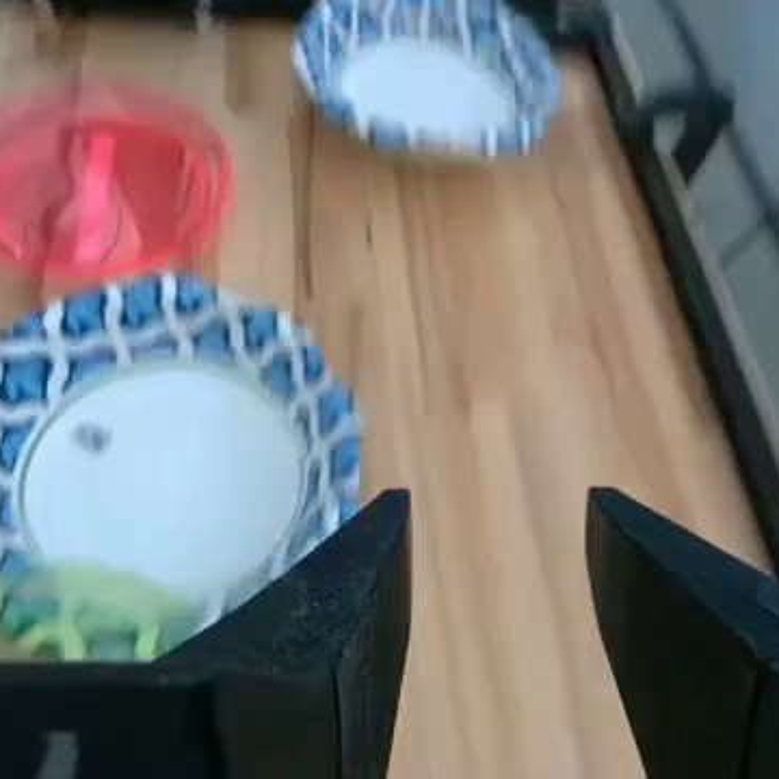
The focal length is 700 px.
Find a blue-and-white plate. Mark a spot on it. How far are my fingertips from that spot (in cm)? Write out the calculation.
Where the fingertips would meet: pixel (508, 514), depth ≈ 10.9 cm
Blue-and-white plate: pixel (429, 74), depth ≈ 52.1 cm
Forward = object depth − fingertip depth = 52.1 − 10.9 = 41.2 cm
Right of the fingertips ≈ -1.8 cm
Down from the fingertips ≈ -25.7 cm
Straight-line distance = √(forward² + right² + down²) = √(41.2² + (-1.8)² + (-25.7)²) = 48.6 cm
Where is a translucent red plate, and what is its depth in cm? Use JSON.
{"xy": [87, 169], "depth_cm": 42.4}
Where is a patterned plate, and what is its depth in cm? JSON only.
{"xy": [139, 453], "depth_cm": 34.5}
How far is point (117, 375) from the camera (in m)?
0.354
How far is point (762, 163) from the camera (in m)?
1.961
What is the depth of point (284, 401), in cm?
35.7
